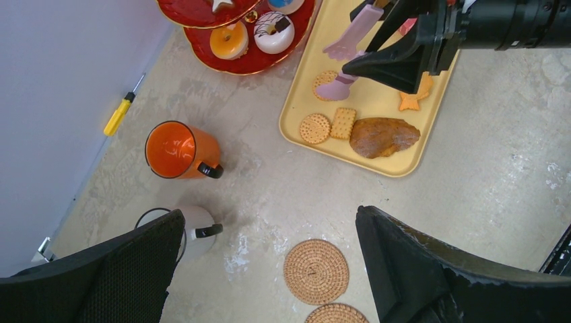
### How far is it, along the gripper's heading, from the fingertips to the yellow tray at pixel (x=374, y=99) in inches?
11.5

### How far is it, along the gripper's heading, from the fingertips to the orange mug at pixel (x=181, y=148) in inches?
10.6

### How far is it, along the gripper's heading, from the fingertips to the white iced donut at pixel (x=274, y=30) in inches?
15.3

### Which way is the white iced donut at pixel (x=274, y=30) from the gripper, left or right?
left

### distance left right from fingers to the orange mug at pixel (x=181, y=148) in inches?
left 6.9

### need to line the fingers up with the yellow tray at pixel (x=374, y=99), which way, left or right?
right

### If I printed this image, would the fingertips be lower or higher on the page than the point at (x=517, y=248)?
higher

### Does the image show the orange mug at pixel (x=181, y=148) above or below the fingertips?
above

